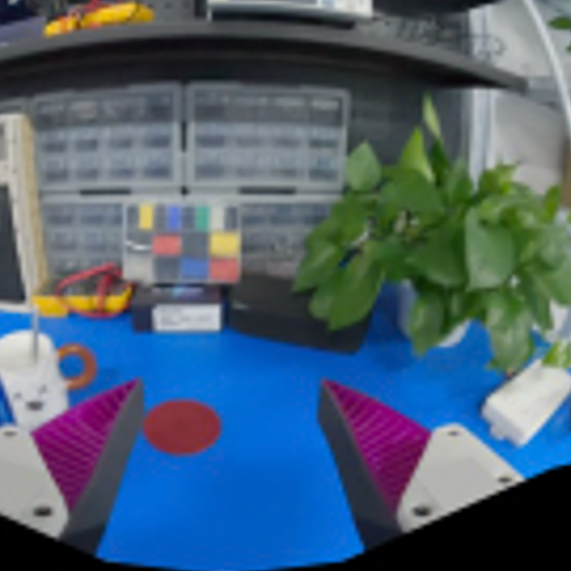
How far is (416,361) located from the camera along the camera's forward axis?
0.542 metres

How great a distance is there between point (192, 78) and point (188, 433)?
0.652 meters

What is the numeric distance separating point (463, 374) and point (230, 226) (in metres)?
0.445

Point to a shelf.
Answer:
(175, 44)

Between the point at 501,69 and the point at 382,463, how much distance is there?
2.107ft

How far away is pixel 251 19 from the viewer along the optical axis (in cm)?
40.8

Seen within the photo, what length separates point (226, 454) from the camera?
36.7cm

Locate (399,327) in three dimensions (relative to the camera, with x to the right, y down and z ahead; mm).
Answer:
(201, 77, 626)

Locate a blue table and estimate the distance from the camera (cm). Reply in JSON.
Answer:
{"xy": [260, 488], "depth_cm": 33.2}

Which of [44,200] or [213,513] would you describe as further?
[44,200]

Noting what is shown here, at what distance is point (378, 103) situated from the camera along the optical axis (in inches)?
29.19

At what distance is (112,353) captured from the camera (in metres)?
0.494

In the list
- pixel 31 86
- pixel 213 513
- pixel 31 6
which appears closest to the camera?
pixel 213 513

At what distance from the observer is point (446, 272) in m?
0.369

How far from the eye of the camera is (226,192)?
61.7cm

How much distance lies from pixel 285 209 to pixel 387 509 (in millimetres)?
605

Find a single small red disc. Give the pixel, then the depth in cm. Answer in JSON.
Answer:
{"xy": [183, 425], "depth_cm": 39.2}

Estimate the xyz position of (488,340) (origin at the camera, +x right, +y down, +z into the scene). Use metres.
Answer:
(0.372, 0.109, 0.592)

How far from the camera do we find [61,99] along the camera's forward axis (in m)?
0.484

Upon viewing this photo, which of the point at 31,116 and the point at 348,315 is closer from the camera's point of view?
the point at 348,315
